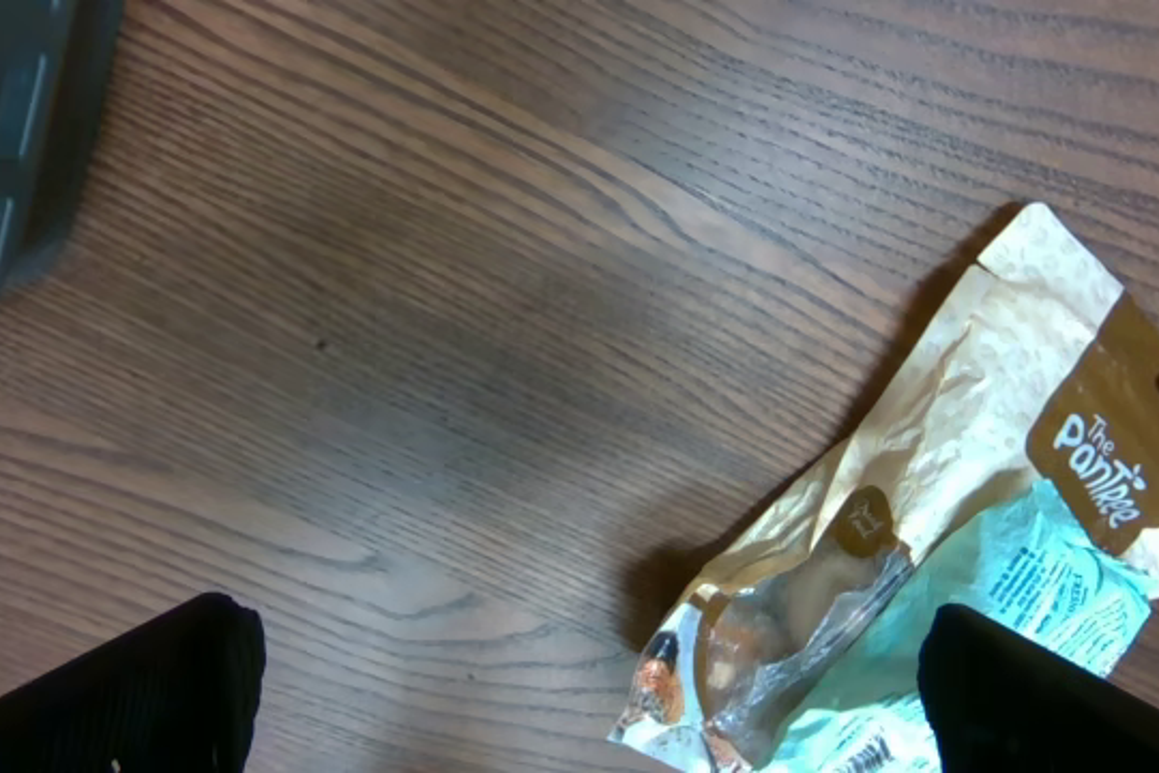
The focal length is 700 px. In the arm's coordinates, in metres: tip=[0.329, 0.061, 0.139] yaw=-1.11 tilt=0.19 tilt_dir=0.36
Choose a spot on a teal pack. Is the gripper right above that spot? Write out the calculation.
Teal pack: at (1018, 567)
Going straight down, the gripper lands at: (572, 375)
Error right in the picture ≈ 0.128 m
Error up in the picture ≈ -0.043 m
Picture right, in the arm's axes = (cos(yaw), sin(yaw)) = (cos(-1.11), sin(-1.11)) = (0.445, -0.896)
Picture up, in the arm's axes = (-sin(yaw), cos(yaw)) = (0.896, 0.445)
Move = error right × picture right + error up × picture up = 0.128 × (0.445, -0.896) + (-0.043) × (0.896, 0.445) = (0.018, -0.134) m
Goal = tip + move = (0.329, 0.061) + (0.018, -0.134) = (0.347, -0.073) m
Length of the move = √(0.018² + (-0.134)²) = 0.135 m
Lined up (within 0.02 m)? 0.135 ≥ 0.02, so no
